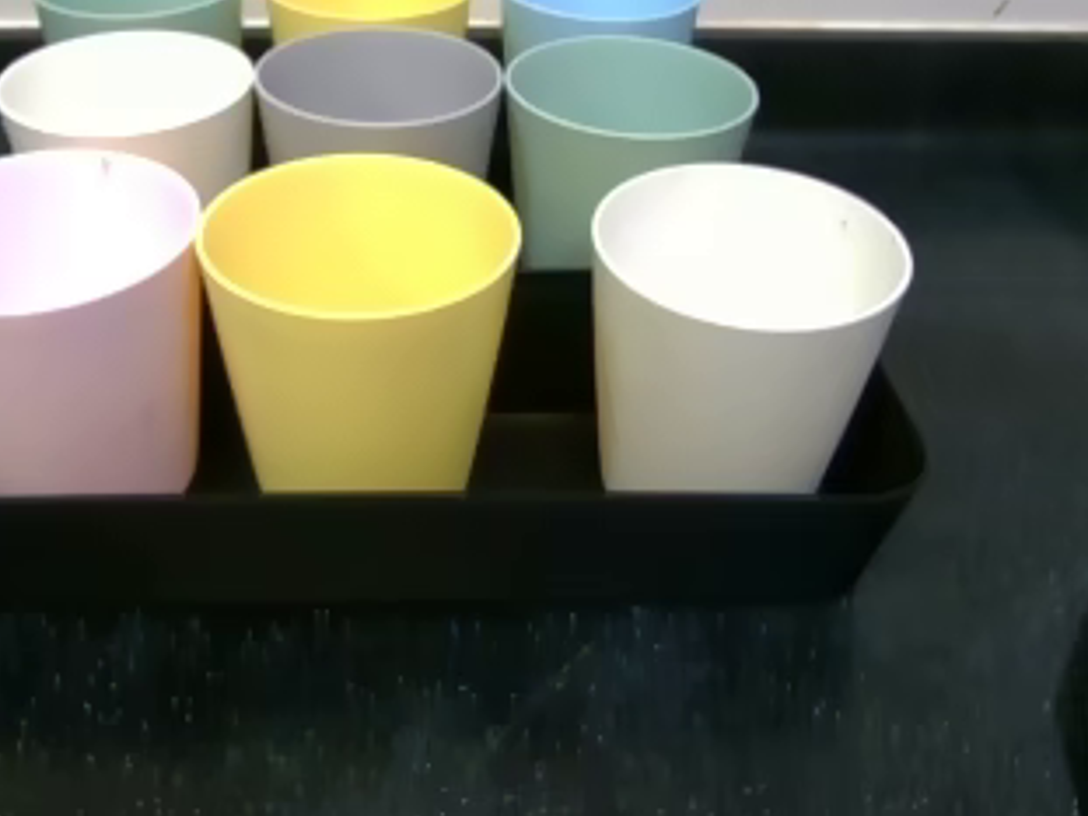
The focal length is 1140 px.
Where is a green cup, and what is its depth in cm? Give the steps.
Position in the image: (624, 103)
Endpoints: (512, 159), (745, 136)
Apparent size = sqrt((745 - 512)^2 + (159 - 136)^2) = 234 px
True size: about 6.8 cm
Distance from the camera = focal length * true size / apparent size = 1140 * 6.8 / 234 = 33.1 cm
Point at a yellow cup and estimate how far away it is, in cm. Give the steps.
Position in the image: (355, 243)
Endpoints: (358, 155), (358, 488)
Apparent size = 488 - 155 = 333 px
True size: about 8.5 cm
Distance from the camera = focal length * true size / apparent size = 1140 * 8.5 / 333 = 29.1 cm
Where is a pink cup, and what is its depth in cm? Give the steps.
Position in the image: (26, 257)
Endpoints: (31, 155), (31, 492)
Apparent size = 492 - 155 = 337 px
True size: about 8.6 cm
Distance from the camera = focal length * true size / apparent size = 1140 * 8.6 / 337 = 29.1 cm
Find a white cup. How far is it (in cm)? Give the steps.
Position in the image: (750, 260)
Endpoints: (752, 166), (752, 492)
Apparent size = 492 - 166 = 326 px
True size: about 8.6 cm
Distance from the camera = focal length * true size / apparent size = 1140 * 8.6 / 326 = 30.1 cm
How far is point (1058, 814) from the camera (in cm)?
24.4
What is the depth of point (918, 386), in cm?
37.2
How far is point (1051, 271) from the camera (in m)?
0.435
